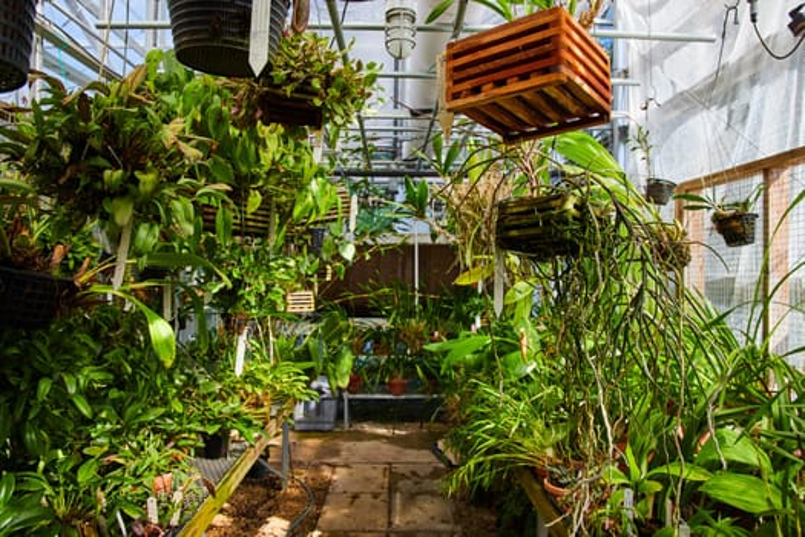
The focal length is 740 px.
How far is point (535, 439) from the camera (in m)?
2.014
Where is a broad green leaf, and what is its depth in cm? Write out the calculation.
Pixel: (155, 326)
Edges: (109, 286), (175, 358)
Size in the image = √((175 - 109)² + (358 - 286)²) = 98 px
Actual size ≈ 20.5 cm
Distance = focal length × actual size / size in the image = 740 × 20.5 / 98 = 154.8 cm
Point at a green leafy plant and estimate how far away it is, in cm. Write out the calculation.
Pixel: (307, 83)
Edges: (235, 94), (376, 72)
Size in the image = √((376 - 235)² + (94 - 72)²) = 143 px
Actual size ≈ 37.5 cm
Distance = focal length × actual size / size in the image = 740 × 37.5 / 143 = 194.1 cm
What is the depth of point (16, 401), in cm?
147.4
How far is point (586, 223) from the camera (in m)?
1.531
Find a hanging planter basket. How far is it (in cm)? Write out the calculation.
Pixel: (529, 77)
Edges: (445, 77), (609, 77)
Size in the image = 609 - 445 = 164 px
Actual size ≈ 32.0 cm
Distance = focal length × actual size / size in the image = 740 × 32.0 / 164 = 144.4 cm
